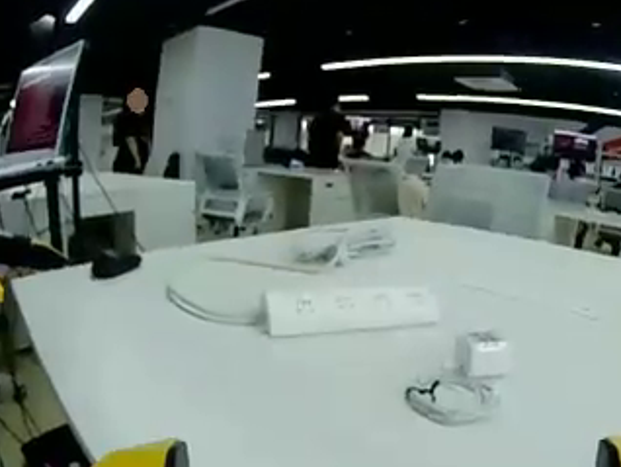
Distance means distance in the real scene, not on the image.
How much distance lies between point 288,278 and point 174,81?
16.617 ft

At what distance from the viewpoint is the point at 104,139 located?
199.40 inches

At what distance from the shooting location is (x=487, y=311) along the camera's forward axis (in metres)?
0.51

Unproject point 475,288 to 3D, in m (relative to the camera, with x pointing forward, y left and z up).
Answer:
(0.606, -0.256, -0.084)

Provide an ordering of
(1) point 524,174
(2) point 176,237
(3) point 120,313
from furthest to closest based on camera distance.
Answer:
1. (2) point 176,237
2. (1) point 524,174
3. (3) point 120,313

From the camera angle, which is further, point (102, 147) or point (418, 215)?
point (102, 147)

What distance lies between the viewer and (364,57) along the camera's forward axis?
5.13 m

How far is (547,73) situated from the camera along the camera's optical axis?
4236 mm

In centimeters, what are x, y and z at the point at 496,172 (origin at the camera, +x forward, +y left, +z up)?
(130.4, -62.8, 21.9)

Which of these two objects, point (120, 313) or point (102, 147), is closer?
point (120, 313)

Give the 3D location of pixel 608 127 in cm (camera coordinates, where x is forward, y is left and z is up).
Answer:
(408.2, -362.3, 144.5)

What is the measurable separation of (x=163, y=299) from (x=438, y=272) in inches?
17.79

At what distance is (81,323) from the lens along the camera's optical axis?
44.1cm

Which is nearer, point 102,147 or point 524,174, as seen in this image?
point 524,174

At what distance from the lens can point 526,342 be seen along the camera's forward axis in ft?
1.33

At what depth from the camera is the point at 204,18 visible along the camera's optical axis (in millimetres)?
4822

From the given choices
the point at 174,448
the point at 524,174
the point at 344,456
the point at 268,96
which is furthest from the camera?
the point at 268,96

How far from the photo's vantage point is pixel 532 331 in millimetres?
437

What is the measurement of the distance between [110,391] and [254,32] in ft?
18.88

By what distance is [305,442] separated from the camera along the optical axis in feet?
0.85

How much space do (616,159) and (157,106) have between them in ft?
19.47

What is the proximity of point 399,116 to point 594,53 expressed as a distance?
264.4cm

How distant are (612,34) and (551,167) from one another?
6.301 feet
